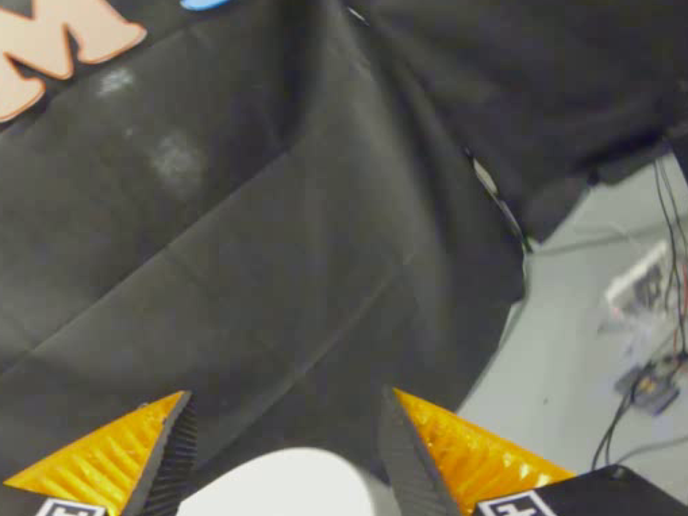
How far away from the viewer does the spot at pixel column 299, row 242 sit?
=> approximately 74.8 cm
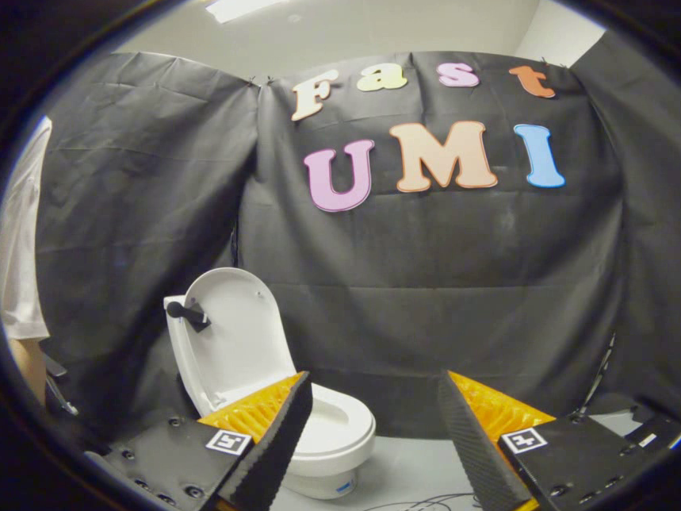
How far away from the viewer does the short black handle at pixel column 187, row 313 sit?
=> approximately 53.4 cm
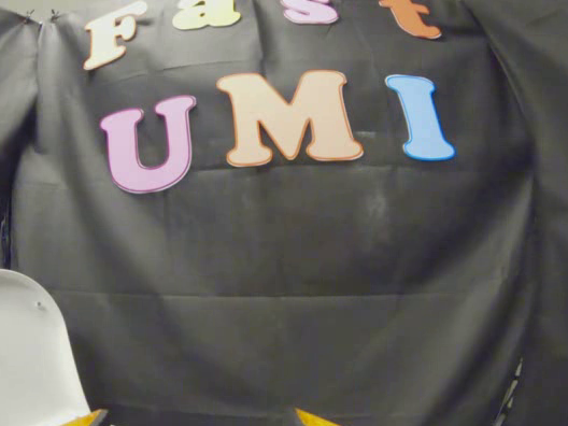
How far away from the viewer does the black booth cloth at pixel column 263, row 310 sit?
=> approximately 79.9 cm
